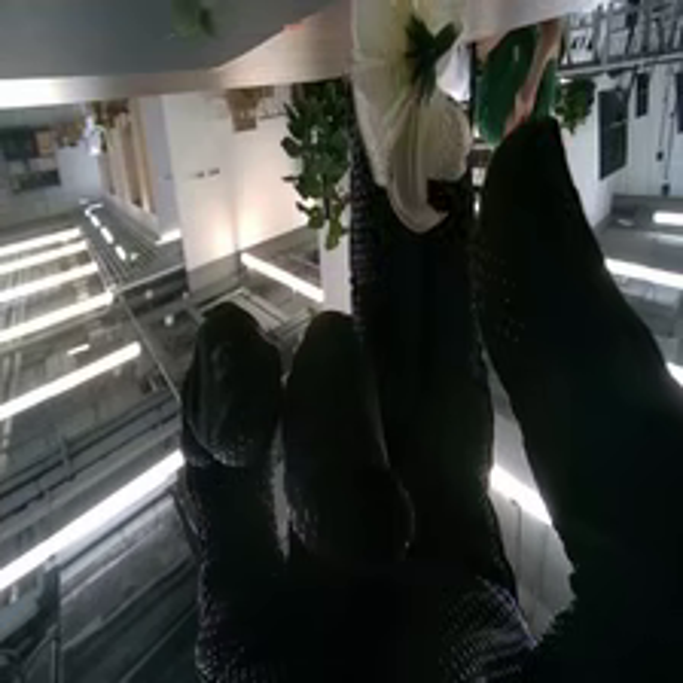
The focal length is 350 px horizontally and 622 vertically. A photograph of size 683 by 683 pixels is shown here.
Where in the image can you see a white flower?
[388,144]

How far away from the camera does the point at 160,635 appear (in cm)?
243.7

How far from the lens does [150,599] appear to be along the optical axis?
8.464 ft

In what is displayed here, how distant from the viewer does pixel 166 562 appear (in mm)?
2747
